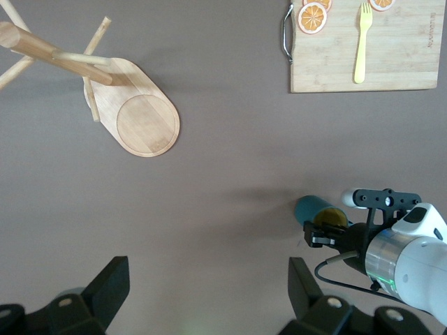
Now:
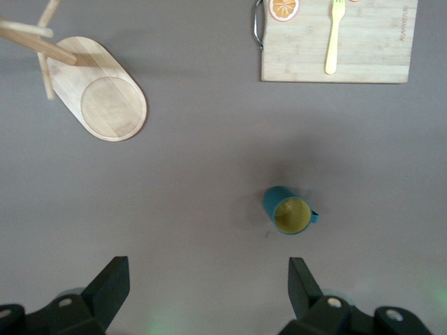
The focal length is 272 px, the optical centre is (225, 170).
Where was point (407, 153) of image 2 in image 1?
[438, 158]
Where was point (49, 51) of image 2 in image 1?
[92, 75]
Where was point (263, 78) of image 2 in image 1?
[293, 90]
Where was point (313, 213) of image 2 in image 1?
[348, 222]
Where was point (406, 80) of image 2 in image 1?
[435, 86]
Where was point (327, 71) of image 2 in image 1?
[355, 81]
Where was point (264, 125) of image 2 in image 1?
[294, 136]
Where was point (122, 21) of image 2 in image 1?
[155, 41]
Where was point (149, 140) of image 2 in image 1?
[182, 155]
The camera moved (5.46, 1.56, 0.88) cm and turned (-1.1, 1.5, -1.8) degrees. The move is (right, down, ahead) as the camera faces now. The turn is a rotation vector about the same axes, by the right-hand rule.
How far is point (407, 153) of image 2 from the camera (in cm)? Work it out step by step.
Same point in image 1: (438, 158)
Lens distortion: small
With the camera's turn undone = (438, 158) rotated by (1.1, -1.5, 1.8) degrees = (427, 160)
Shift in x = 427 − 407 = 20 px
Pixels from centre = 427 − 225 = 202 px
Depth = (focal length × move right − pixels from centre × move ahead) / shift = (272 × 5.46 − 202 × 0.88) / 20 = (1485.12 − 177.76) / 20 = 1307.36 / 20 = 65.4 cm
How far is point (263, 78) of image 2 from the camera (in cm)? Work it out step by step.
Same point in image 1: (293, 90)
Lens distortion: small
With the camera's turn undone = (293, 90) rotated by (1.1, -1.5, 1.8) degrees = (288, 87)
Shift in x = 288 − 263 = 25 px
Pixels from centre = 288 − 225 = 63 px
Depth = (focal length × move right − pixels from centre × move ahead) / shift = (272 × 5.46 − 63 × 0.88) / 25 = (1485.12 − 55.44) / 25 = 1429.68 / 25 = 57.2 cm
